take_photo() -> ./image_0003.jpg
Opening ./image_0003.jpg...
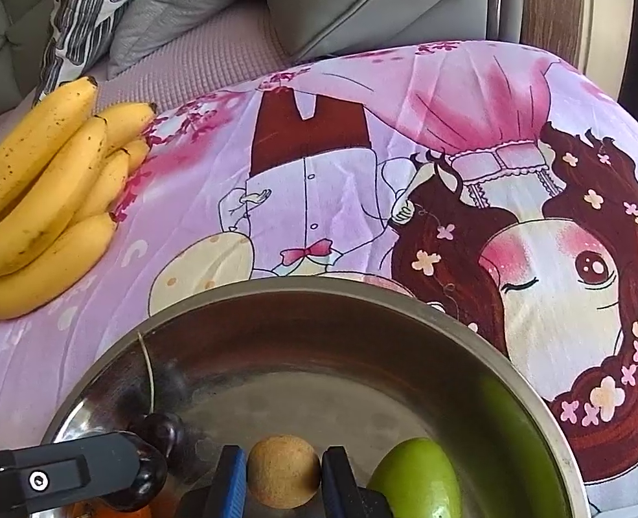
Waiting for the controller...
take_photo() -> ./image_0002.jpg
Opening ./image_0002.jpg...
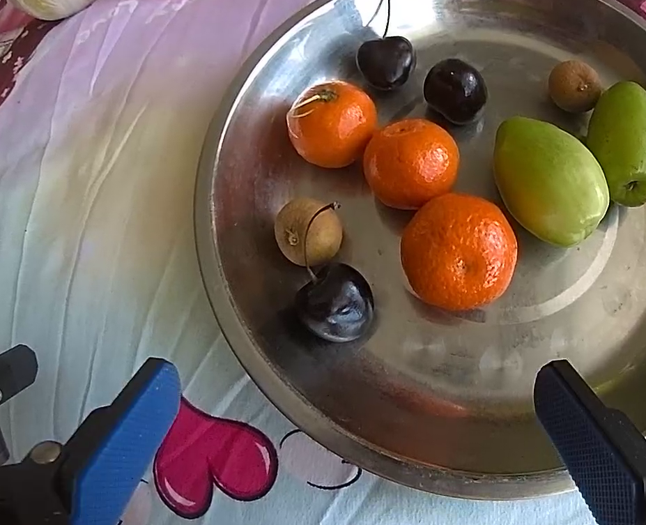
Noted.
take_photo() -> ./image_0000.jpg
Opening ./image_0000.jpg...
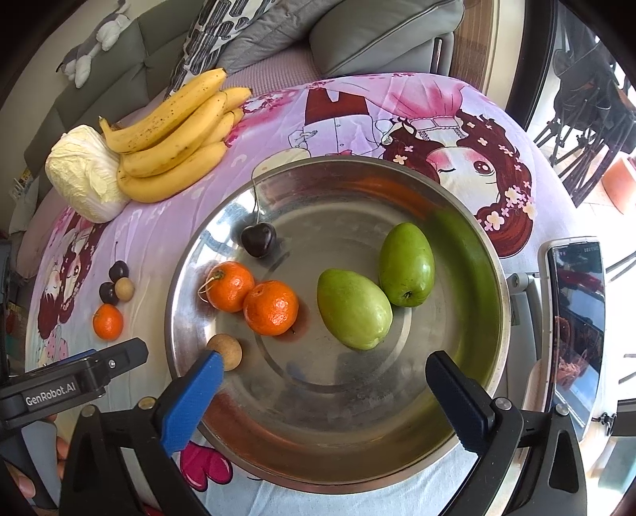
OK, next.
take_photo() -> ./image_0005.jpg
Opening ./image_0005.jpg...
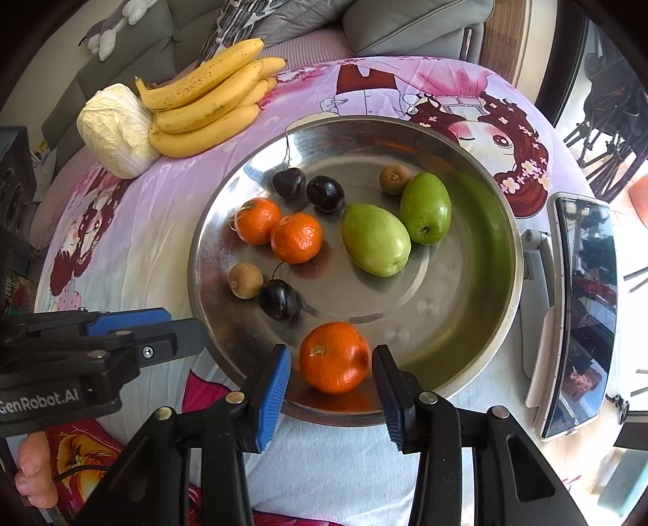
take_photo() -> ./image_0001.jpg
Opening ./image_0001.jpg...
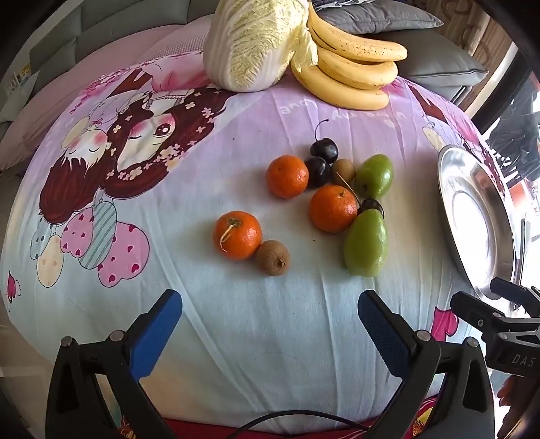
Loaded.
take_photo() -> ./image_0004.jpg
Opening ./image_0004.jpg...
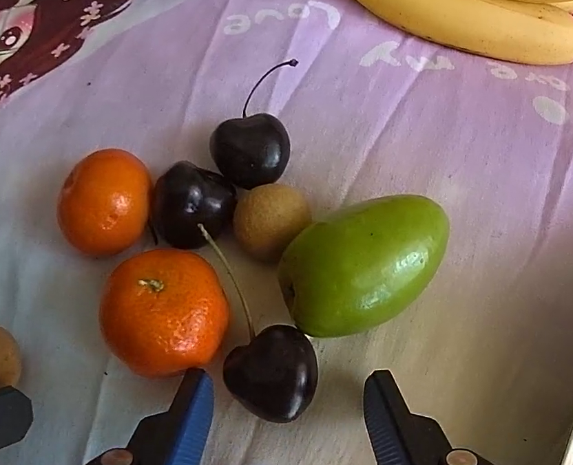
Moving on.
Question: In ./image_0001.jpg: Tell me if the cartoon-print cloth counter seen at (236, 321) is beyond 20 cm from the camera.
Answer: no

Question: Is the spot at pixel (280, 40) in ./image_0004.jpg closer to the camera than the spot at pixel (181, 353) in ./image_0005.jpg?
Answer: no

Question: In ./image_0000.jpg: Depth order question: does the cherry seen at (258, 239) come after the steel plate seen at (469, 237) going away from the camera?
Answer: yes

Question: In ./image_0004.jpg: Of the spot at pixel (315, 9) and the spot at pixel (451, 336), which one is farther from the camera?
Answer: spot at pixel (315, 9)

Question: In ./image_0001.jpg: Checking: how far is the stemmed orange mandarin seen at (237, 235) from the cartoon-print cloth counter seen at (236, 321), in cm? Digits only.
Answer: 6.7

